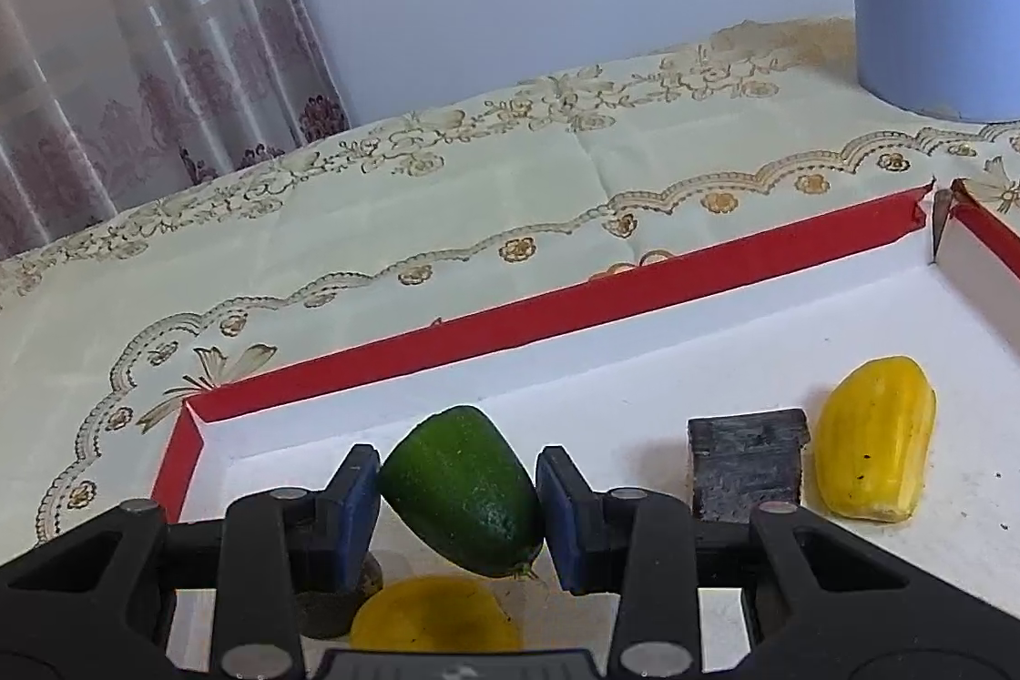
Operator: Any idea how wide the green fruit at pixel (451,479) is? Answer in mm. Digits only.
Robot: 26
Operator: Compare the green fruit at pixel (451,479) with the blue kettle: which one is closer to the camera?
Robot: green fruit
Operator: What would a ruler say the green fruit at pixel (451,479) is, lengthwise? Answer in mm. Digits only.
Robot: 38
